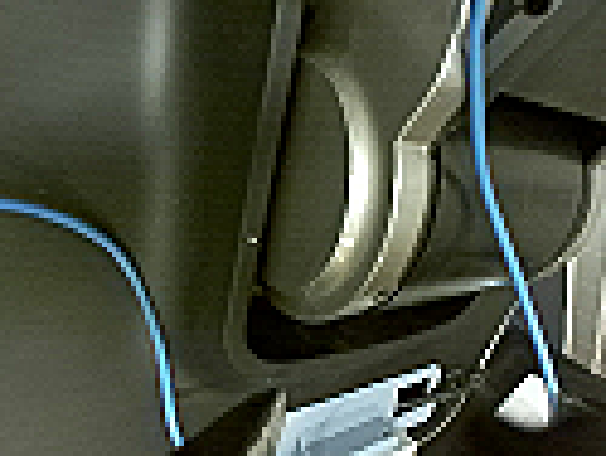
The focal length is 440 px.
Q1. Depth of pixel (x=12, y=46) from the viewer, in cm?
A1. 15.5 cm.

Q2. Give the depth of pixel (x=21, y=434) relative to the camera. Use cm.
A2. 18.3 cm.

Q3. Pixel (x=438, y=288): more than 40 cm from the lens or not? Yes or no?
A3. No.

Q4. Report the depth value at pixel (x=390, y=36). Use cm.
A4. 14.2 cm.

